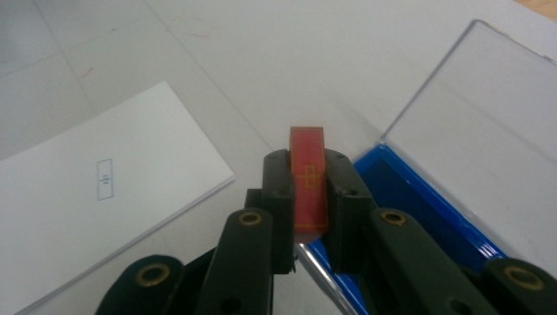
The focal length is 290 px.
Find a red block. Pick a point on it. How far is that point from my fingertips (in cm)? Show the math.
Where the fingertips would meet: pixel (300, 173), depth ~ 11.2 cm
Red block: pixel (306, 135), depth ~ 10.0 cm
Ahead = object depth - fingertip depth = 10.0 - 11.2 = -1.2 cm
Right of the fingertips ~ 0.1 cm
Down from the fingertips ~ -1.4 cm
Distance = sqrt(ahead**2 + right**2 + down**2) = sqrt((-1.2)**2 + 0.1**2 + (-1.4)**2) = 1.8 cm
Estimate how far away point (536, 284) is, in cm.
5.4
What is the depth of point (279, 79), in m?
0.239
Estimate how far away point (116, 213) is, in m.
0.180
